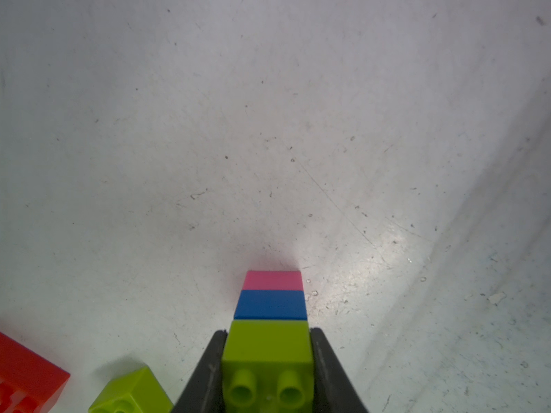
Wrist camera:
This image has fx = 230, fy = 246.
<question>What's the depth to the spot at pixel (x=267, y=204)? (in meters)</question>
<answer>0.121</answer>
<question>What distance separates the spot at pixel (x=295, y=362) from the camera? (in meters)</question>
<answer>0.071</answer>
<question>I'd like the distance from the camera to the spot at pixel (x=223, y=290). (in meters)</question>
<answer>0.132</answer>
